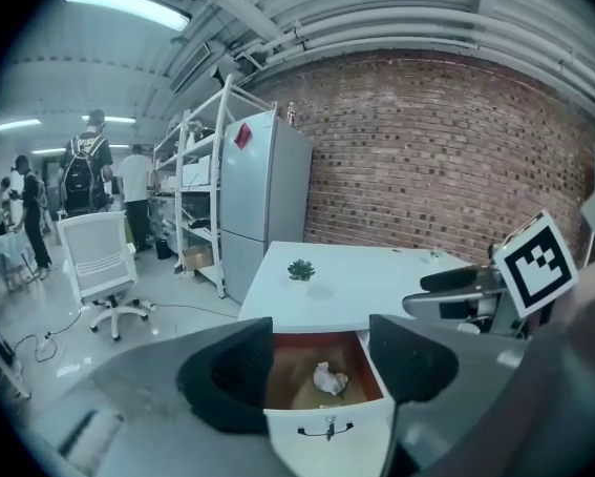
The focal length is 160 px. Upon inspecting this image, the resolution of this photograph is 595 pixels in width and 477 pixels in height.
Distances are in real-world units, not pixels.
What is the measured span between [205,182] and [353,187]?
1.26 meters

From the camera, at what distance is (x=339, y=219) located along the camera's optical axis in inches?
50.96

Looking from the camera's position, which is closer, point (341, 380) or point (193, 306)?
point (341, 380)

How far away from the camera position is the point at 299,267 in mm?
396

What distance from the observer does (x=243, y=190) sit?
40.27 inches

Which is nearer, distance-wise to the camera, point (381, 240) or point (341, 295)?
point (341, 295)

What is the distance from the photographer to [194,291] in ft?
4.64

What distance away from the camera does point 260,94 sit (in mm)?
1478

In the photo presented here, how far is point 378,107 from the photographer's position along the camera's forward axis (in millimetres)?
915

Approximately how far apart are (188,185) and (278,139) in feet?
3.93

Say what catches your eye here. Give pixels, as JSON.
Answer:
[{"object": "white office chair", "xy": [99, 269]}]

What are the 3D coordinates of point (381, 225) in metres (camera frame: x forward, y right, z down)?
(1.113, 0.643, -0.101)

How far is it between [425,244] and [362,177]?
70.5 centimetres

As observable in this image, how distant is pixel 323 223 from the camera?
1384mm

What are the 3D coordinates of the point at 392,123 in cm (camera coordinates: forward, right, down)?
(89.1, 68.8, -86.4)

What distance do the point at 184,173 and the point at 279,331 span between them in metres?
1.95

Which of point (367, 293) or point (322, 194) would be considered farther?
point (322, 194)

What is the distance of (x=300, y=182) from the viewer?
121.2 centimetres
